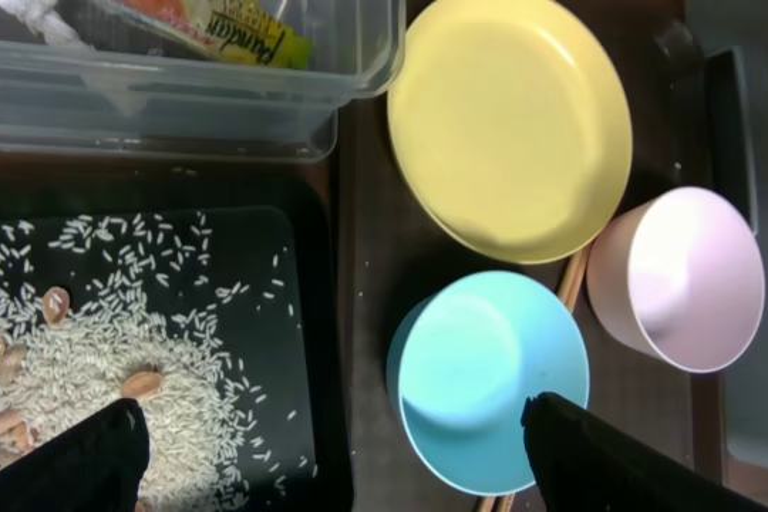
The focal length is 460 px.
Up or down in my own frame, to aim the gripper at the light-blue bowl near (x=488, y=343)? down
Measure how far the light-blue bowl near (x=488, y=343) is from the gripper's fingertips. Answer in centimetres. 22.8
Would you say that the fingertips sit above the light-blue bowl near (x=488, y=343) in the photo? no
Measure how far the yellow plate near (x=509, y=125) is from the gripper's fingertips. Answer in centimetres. 28.3
